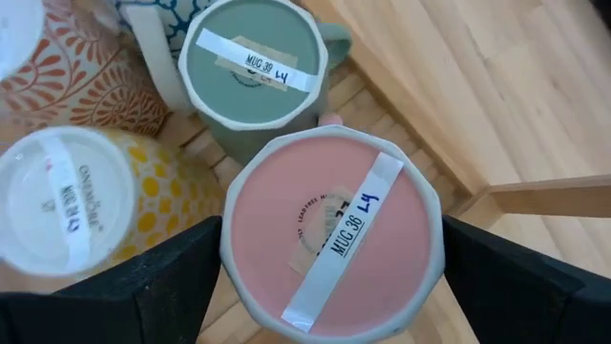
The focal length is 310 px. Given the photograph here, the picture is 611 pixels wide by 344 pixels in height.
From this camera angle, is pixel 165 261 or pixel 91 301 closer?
pixel 91 301

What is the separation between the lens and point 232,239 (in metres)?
0.100

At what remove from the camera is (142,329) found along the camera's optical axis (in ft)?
0.204

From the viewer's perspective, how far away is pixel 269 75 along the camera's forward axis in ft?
0.484

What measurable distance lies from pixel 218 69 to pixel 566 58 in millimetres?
286

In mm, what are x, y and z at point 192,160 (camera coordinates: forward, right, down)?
(204, -73, -10)

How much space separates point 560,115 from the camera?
9.88 inches

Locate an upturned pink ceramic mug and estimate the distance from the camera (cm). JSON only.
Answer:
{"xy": [333, 234], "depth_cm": 10.2}

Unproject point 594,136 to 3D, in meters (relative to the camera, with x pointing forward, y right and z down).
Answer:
(0.249, 0.235, -0.031)

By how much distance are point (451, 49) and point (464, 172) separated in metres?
0.108

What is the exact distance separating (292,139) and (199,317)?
0.205 ft

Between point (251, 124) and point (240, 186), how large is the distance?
47 millimetres

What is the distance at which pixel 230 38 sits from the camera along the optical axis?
14.9cm

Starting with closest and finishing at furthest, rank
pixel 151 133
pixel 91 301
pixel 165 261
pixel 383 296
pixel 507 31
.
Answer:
pixel 91 301, pixel 165 261, pixel 383 296, pixel 151 133, pixel 507 31

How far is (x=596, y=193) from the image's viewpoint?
14.4 centimetres

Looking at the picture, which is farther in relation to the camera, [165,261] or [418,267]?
[418,267]

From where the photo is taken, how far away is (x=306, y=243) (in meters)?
0.101

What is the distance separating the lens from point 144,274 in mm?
66
